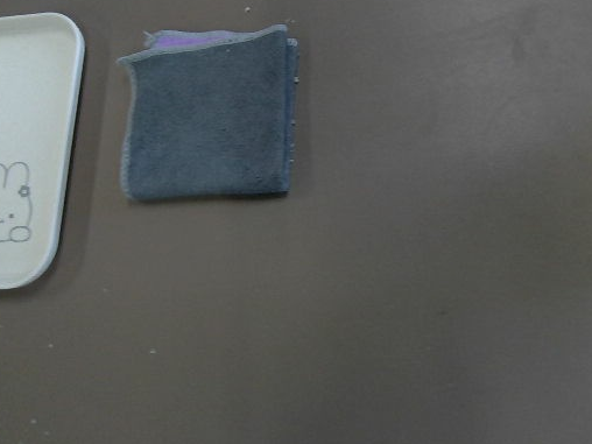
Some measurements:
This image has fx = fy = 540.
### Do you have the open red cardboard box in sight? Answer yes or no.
No

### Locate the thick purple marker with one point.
This image doesn't seem to have a thick purple marker in it.

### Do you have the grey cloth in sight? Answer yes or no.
Yes

